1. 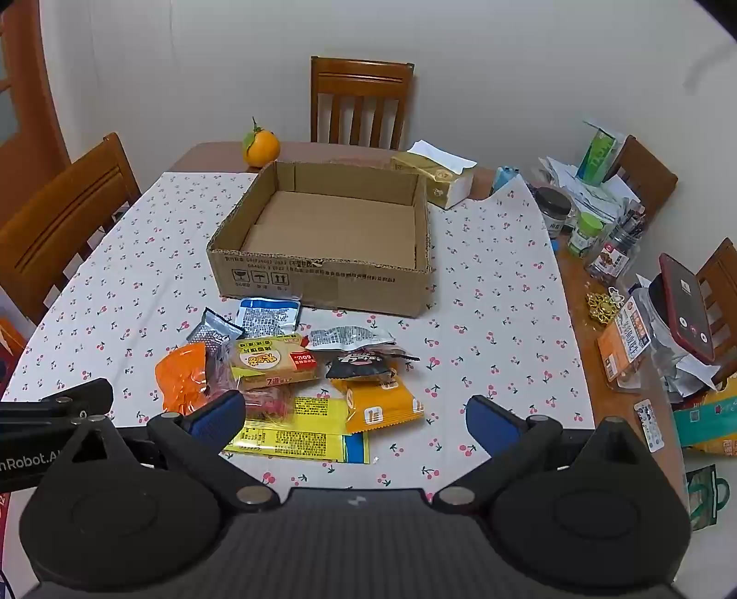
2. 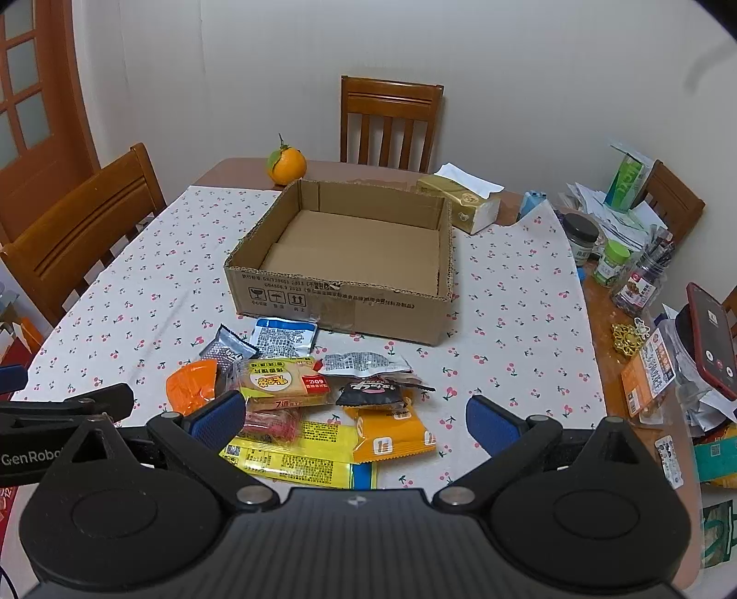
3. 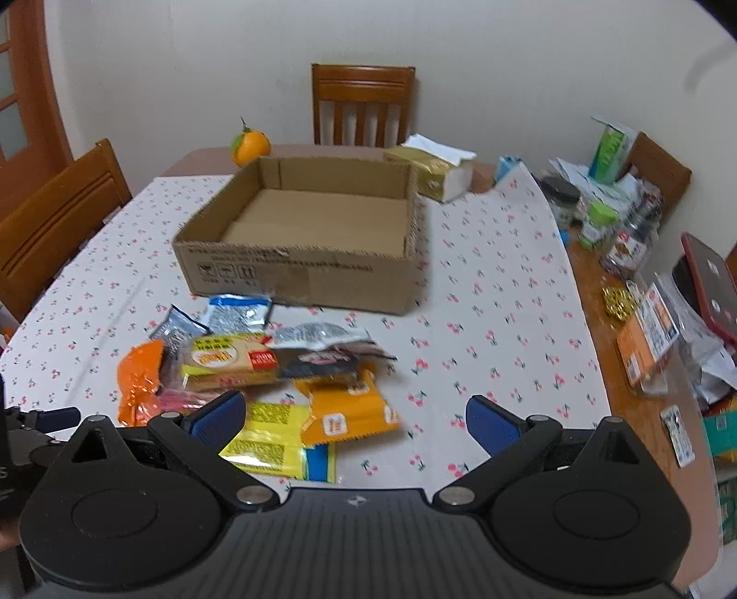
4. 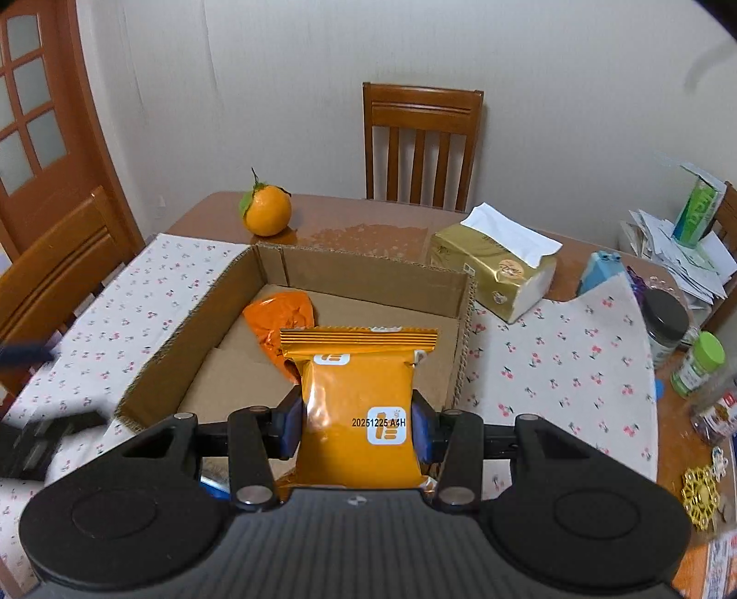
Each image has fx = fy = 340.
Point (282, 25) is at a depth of 85.0 centimeters.
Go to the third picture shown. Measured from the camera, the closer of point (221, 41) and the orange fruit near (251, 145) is the orange fruit near (251, 145).
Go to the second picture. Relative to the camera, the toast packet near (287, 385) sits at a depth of 30.8 centimeters.
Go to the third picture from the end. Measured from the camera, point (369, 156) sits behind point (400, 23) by 37.9 centimeters.
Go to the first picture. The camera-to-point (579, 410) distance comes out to 33.9 centimeters.
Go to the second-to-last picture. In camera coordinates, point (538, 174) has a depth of 123.6 centimeters.
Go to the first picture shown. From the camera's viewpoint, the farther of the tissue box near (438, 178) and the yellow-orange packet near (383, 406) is the tissue box.
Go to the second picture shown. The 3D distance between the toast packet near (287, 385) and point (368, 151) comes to 119.4 centimeters.
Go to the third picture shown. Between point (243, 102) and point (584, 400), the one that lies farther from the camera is point (243, 102).
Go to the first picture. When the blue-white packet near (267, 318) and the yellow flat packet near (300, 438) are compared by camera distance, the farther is the blue-white packet.
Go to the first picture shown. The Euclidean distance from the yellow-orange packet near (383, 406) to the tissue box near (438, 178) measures 41.6 centimeters.
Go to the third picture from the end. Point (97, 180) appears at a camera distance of 48.8 centimeters.
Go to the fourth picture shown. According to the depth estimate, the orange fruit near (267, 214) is 48.2 centimeters from the camera.
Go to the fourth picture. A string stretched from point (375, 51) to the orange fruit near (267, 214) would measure 82.5 centimeters.
